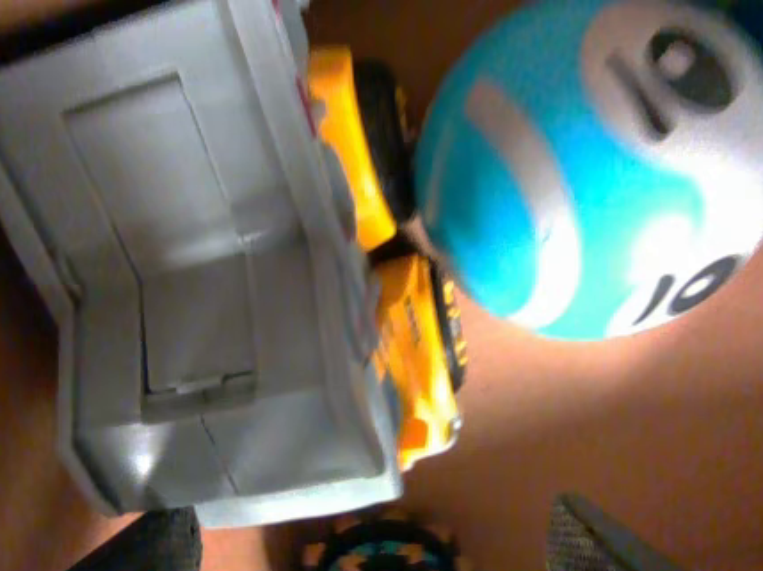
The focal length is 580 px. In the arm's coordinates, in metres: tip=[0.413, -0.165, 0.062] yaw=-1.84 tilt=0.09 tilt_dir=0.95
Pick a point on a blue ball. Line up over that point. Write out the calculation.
Blue ball: pixel (602, 160)
Going straight down, the gripper lands at: (396, 344)
Error right in the picture ≈ 0.030 m
Error up in the picture ≈ 0.058 m
Picture right, in the arm's axes = (cos(yaw), sin(yaw)) = (cos(-1.84), sin(-1.84)) = (-0.266, -0.964)
Picture up, in the arm's axes = (-sin(yaw), cos(yaw)) = (0.964, -0.266)
Move = error right × picture right + error up × picture up = 0.030 × (-0.266, -0.964) + 0.058 × (0.964, -0.266) = (0.048, -0.044) m
Goal = tip + move = (0.413, -0.165) + (0.048, -0.044) = (0.461, -0.209) m
Distance to move = √(0.048² + (-0.044)²) = 0.065 m
Already lined up (within 0.02 m)? 0.065 ≥ 0.02, so no
